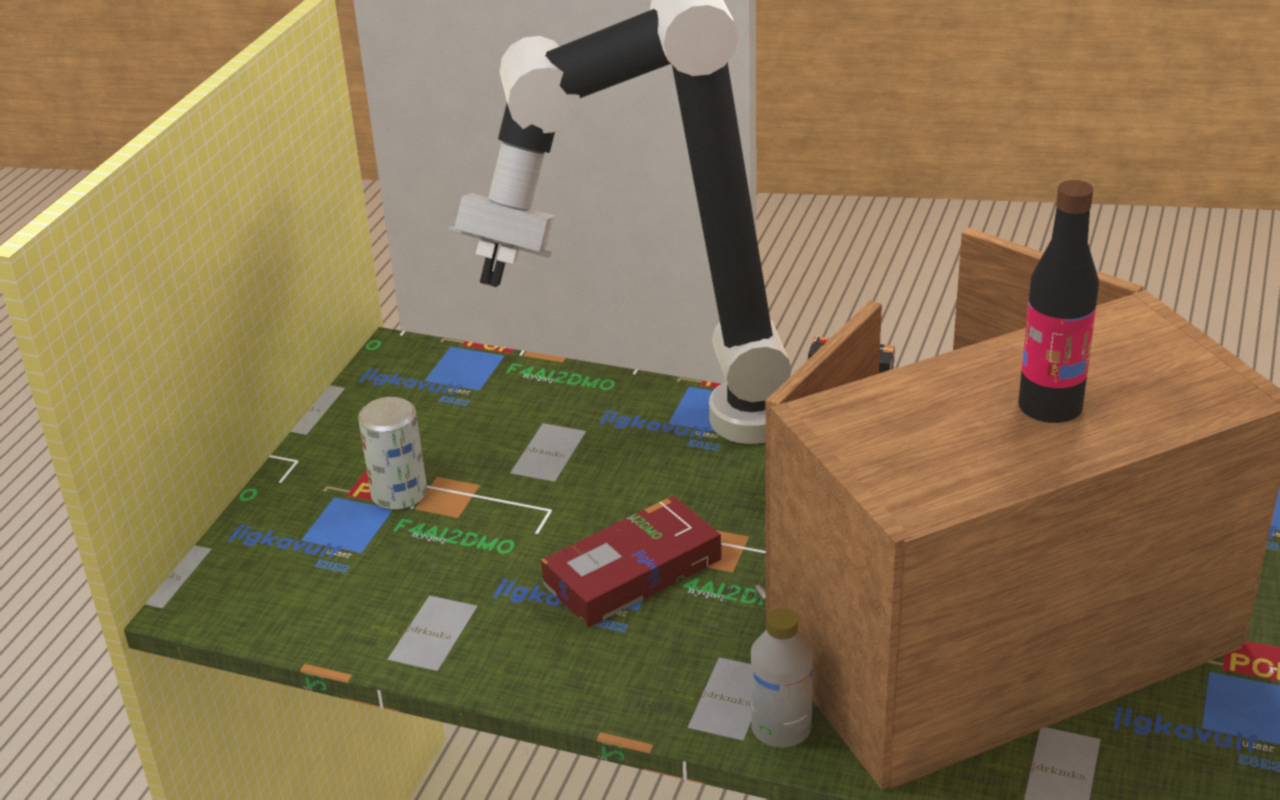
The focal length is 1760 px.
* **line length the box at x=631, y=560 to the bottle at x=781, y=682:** 0.29 meters
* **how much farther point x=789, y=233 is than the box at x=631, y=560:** 2.24 meters
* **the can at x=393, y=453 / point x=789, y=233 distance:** 2.28 meters
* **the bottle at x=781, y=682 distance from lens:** 1.68 meters
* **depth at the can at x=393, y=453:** 2.01 meters
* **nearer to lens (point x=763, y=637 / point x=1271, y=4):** Point x=763, y=637
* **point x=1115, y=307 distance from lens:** 1.79 meters
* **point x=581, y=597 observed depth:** 1.87 meters
